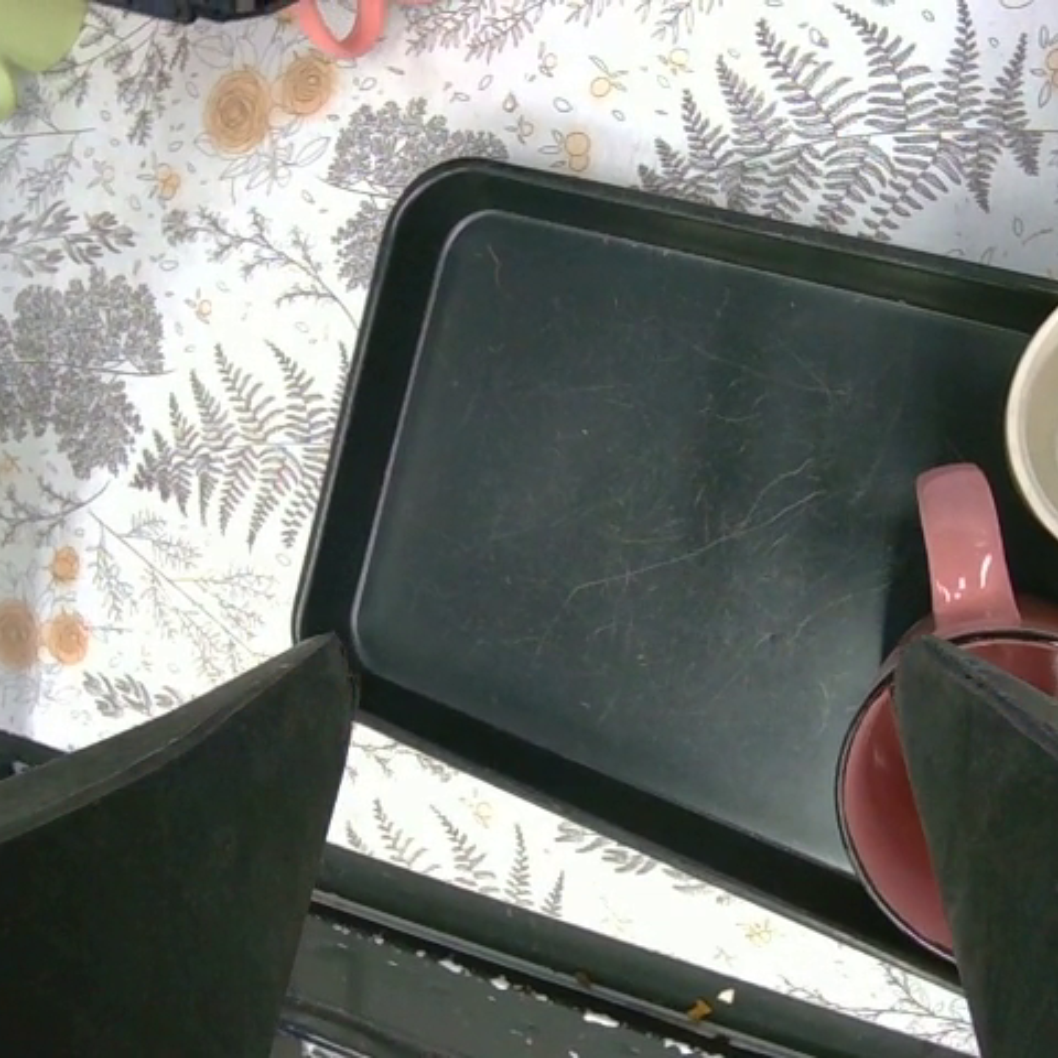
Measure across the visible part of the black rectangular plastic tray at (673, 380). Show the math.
Real span ~ 23.9 cm
Edge pixels: (689, 868), (834, 237)
Apparent span = sqrt((834 - 689)**2 + (868 - 237)**2) = 647 px
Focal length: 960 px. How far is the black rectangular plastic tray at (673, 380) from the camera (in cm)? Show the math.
Depth = focal length * real span / apparent span = 960 * 23.9 / 647 = 35.5 cm
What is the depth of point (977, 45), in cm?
33.6
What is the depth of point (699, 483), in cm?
37.8
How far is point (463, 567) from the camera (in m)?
0.417
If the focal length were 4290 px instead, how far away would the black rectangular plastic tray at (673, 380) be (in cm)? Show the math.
Depth = focal length * real span / apparent span = 4290 * 23.9 / 647 = 158.5 cm
